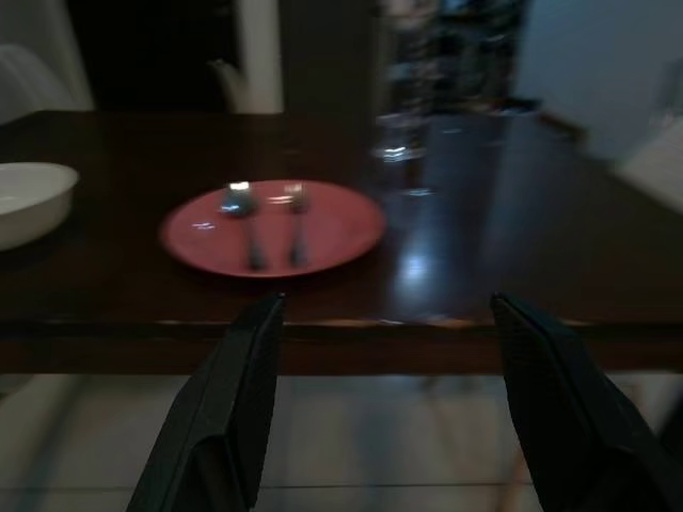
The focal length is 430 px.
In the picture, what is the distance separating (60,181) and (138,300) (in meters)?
0.204

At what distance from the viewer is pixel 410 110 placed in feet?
2.033

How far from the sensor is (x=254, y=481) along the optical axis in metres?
0.077

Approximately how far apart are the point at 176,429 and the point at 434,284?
0.294 meters

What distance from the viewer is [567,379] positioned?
0.249ft

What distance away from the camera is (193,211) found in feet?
1.345

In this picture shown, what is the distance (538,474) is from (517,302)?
36mm

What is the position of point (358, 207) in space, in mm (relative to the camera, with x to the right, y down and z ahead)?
(16, -42, 432)

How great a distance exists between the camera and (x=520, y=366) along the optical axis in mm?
90

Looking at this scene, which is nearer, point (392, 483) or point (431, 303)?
point (431, 303)

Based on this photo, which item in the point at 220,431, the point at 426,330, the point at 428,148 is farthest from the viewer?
the point at 428,148

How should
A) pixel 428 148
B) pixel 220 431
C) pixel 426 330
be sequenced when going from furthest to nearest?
pixel 428 148 → pixel 426 330 → pixel 220 431

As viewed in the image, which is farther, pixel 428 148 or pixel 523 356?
pixel 428 148

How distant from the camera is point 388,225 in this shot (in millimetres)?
431

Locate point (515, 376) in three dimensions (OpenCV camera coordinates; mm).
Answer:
(38, 27, 93)

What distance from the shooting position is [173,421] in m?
0.069

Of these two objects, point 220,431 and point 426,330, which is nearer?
point 220,431

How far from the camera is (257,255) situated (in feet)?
1.143

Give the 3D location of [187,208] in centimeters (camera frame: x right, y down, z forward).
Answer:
(-14.6, -3.8, 41.0)

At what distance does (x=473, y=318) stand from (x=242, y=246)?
0.198 metres

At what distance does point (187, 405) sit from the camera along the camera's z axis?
0.071m

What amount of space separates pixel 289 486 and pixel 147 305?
72.2 cm
